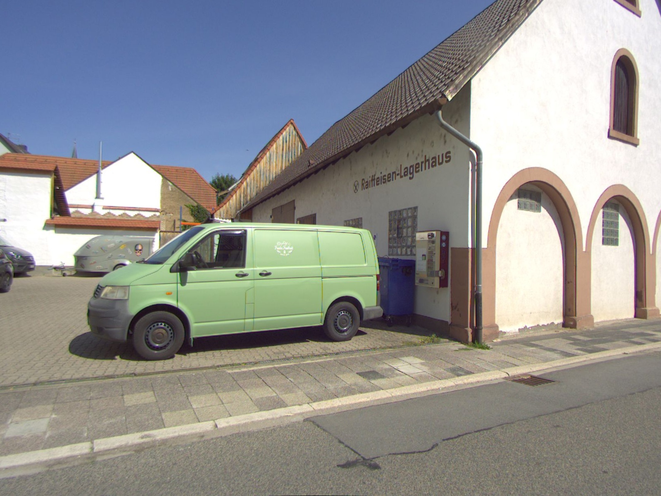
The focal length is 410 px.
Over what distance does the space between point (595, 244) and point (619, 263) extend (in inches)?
55.1

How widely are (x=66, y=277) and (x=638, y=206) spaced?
21232 mm

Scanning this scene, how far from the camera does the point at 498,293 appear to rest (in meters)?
8.06

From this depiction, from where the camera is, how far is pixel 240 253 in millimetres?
6336

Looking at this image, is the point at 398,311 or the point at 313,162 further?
the point at 313,162

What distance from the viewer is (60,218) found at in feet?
69.4

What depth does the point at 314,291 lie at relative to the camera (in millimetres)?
6710

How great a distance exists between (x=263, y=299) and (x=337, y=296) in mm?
1481

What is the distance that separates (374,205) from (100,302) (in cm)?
675

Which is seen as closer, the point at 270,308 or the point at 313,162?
the point at 270,308

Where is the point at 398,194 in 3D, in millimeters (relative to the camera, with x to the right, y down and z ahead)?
(1533, -1173, 9238)

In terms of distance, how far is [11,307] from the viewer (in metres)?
9.55

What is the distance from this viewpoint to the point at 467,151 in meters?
7.23

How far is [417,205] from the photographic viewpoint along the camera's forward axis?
336 inches

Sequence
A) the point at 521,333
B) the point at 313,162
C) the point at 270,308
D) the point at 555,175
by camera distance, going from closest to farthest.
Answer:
1. the point at 270,308
2. the point at 521,333
3. the point at 555,175
4. the point at 313,162

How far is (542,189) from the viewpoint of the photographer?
8848 mm

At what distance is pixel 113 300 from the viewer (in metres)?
5.31

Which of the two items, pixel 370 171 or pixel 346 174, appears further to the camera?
pixel 346 174

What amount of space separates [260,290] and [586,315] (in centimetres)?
754

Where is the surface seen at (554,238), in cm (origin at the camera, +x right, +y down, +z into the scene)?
(492, -20, 910)

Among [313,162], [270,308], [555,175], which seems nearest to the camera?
[270,308]

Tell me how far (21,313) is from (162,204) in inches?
1190

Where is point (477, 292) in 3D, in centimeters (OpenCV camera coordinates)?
(261, 77, 729)
